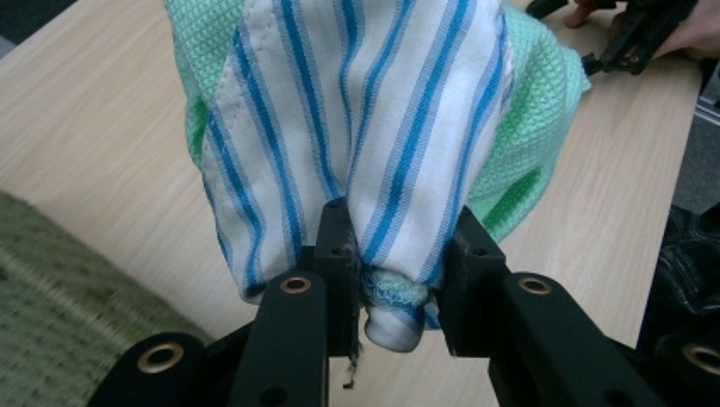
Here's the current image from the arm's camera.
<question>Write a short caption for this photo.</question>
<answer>Gripper holding cloth above a table</answer>
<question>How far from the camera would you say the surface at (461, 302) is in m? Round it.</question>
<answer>0.08 m.</answer>
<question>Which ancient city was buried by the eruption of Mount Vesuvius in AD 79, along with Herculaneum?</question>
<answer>Pompeii</answer>
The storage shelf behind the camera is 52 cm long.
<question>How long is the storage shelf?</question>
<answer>The storage shelf is 52 cm long.</answer>
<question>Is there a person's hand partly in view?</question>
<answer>Yes, at the top right.</answer>
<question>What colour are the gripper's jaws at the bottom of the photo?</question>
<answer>The gripper's jaws are black.</answer>
